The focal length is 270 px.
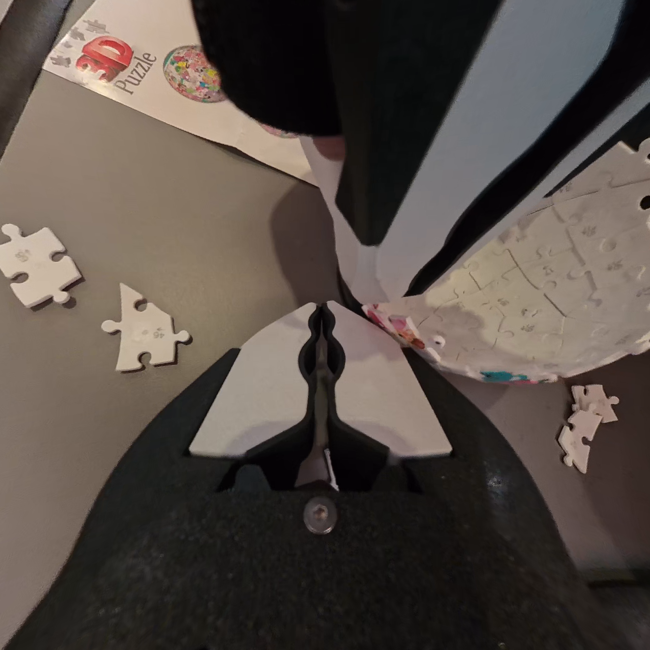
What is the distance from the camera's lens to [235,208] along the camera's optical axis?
0.157 metres

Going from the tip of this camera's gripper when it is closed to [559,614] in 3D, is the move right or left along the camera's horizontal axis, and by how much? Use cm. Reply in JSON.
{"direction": "right", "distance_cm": 3.4}

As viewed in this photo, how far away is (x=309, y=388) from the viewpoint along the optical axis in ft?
0.262

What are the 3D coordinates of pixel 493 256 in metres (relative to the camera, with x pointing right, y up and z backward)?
(0.098, 0.040, -0.159)

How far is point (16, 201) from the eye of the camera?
12.9 centimetres

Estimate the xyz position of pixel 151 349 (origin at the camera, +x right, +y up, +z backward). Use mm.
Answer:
(-81, -11, -128)

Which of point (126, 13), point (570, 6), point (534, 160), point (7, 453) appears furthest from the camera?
point (126, 13)

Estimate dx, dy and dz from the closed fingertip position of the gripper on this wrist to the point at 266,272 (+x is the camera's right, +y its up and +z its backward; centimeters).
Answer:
(-3.2, 2.0, -1.0)

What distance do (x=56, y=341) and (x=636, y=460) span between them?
35.8 cm

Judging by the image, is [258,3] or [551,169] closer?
[258,3]

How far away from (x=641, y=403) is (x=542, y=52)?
29.1 centimetres

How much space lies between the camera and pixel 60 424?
11.5 cm

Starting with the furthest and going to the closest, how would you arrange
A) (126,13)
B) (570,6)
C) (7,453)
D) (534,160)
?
(126,13) > (7,453) > (534,160) > (570,6)

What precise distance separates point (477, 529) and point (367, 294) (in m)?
0.061

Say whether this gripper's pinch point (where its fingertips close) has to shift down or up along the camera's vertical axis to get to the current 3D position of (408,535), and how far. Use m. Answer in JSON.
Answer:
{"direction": "down", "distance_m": 0.045}

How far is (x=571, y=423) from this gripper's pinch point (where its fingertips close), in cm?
18.7

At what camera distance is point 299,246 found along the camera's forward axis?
0.162 meters

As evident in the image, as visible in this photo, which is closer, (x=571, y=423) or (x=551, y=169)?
(x=551, y=169)

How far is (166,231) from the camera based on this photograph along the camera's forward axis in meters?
0.144

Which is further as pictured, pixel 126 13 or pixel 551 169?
pixel 126 13

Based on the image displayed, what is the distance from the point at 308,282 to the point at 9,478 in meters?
0.151

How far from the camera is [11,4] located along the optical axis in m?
0.149

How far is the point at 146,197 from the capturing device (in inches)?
5.72

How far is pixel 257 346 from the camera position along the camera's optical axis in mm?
96

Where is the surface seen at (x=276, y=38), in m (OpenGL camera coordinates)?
(-0.006, 0.036, -0.034)

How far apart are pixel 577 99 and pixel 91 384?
0.176 meters

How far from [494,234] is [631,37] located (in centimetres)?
4.1
